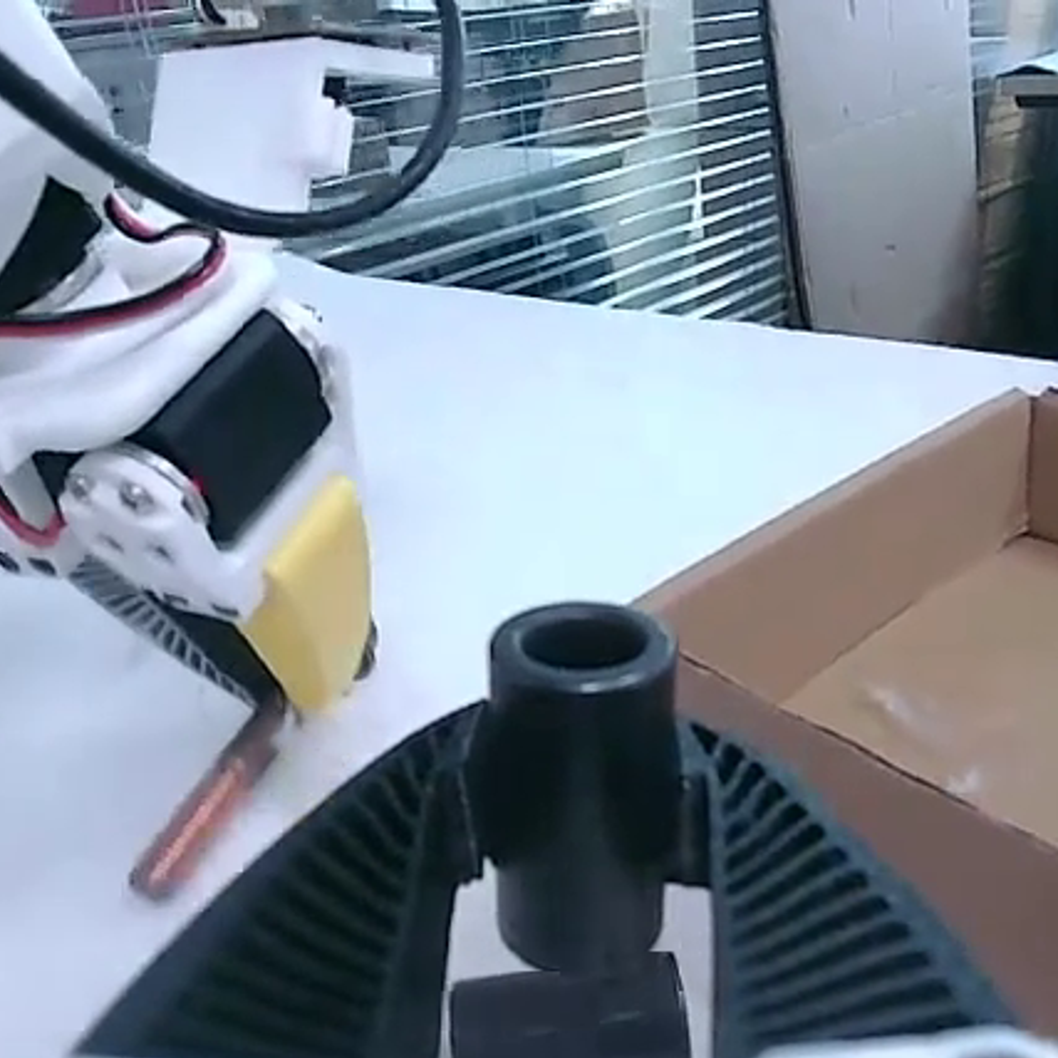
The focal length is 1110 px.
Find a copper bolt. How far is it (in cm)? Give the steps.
Pixel: (172, 856)
Edge pixels: (144, 894), (283, 711)
Size in pixels = √((283 - 144)² + (894 - 711)²) = 230 px
True size ≈ 4.3 cm
Depth = focal length · true size / size in pixels = 1110 · 4.3 / 230 = 20.8 cm
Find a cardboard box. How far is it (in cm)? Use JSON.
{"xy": [1036, 642], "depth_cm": 26.4}
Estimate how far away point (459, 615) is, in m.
0.303
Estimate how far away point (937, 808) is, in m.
0.163
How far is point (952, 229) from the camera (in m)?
1.197
